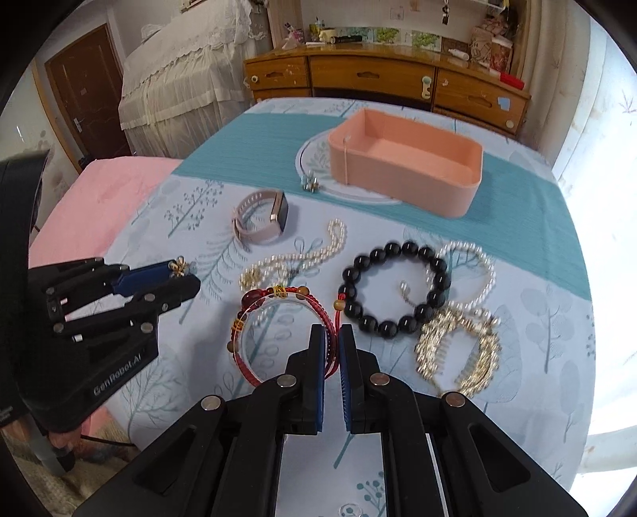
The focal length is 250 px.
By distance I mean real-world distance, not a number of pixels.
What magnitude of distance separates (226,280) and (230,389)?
10.2 centimetres

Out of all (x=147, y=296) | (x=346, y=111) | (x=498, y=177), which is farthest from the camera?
(x=346, y=111)

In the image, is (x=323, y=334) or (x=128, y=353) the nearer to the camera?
(x=128, y=353)

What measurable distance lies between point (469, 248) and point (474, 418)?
202 millimetres

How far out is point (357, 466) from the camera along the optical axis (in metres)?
0.131

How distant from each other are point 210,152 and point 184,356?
356 millimetres

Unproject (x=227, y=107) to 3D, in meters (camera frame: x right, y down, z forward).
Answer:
(-0.508, -0.839, 0.936)

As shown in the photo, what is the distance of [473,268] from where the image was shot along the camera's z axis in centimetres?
20.4

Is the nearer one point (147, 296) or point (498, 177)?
point (147, 296)

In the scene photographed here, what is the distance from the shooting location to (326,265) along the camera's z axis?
0.218 meters

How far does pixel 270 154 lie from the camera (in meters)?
0.328

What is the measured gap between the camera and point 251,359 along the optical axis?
17.8cm

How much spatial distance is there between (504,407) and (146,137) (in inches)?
86.81

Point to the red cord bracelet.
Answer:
[254,314]

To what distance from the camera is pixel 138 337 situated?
3.20 inches

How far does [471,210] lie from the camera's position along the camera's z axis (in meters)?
0.242

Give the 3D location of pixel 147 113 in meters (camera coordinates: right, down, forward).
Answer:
(-1.236, -1.099, 1.040)

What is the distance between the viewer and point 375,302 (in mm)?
196
